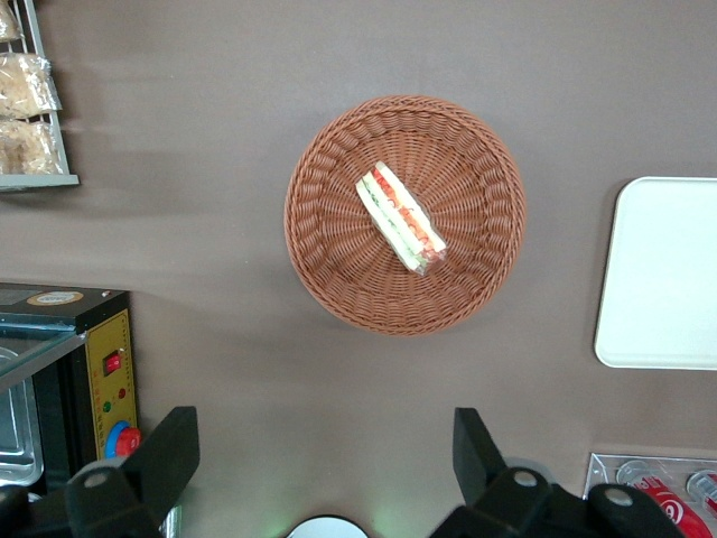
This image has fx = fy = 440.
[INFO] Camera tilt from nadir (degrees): 13 degrees
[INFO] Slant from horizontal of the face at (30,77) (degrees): 16 degrees
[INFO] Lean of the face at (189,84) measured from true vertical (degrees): 90 degrees
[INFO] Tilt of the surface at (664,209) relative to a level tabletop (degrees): 0 degrees
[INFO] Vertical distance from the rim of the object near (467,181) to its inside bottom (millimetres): 45mm
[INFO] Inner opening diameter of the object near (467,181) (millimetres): 275mm
